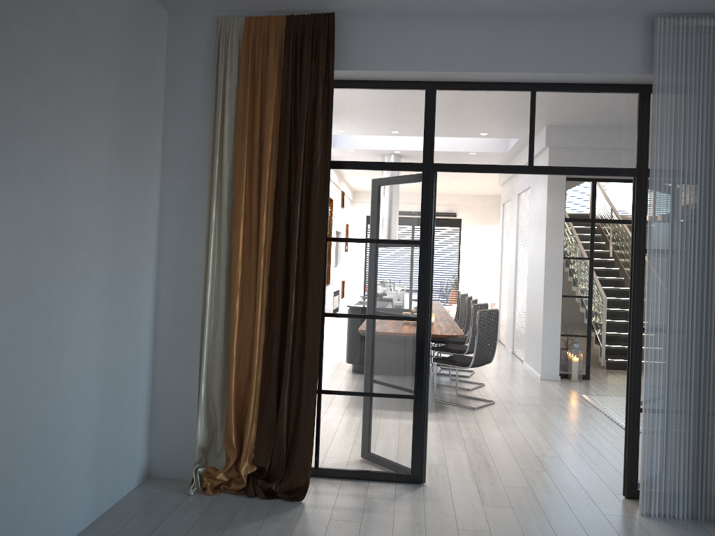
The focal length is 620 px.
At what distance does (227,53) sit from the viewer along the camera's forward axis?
4056 mm

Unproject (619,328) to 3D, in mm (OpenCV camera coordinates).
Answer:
(4254, 1243, 10043)

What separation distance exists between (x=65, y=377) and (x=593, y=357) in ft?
30.1

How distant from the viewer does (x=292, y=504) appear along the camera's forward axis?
3.71m

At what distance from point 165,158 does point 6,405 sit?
1.97 metres

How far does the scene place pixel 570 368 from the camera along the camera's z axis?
8.13 m

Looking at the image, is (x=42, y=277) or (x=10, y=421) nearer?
(x=10, y=421)

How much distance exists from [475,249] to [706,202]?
1282cm

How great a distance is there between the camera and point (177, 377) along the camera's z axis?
4065 millimetres

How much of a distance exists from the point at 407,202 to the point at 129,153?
178 centimetres

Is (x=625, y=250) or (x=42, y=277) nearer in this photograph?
(x=42, y=277)

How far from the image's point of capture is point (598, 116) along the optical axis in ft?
13.4

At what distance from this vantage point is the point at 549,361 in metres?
8.15

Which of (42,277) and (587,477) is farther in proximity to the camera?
(587,477)

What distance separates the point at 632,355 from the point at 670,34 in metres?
2.03

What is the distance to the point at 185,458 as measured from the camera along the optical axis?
13.3 feet

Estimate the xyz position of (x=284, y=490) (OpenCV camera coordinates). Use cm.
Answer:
(-44, 146, 377)

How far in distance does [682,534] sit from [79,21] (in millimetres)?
4240

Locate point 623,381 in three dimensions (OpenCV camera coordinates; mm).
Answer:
(3546, 1731, 8262)

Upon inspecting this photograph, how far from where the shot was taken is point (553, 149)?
4.10 m

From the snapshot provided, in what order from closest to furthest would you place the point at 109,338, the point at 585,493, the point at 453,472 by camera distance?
the point at 109,338, the point at 585,493, the point at 453,472

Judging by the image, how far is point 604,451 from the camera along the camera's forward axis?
5.05m

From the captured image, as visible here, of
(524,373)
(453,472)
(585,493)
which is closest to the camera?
(585,493)
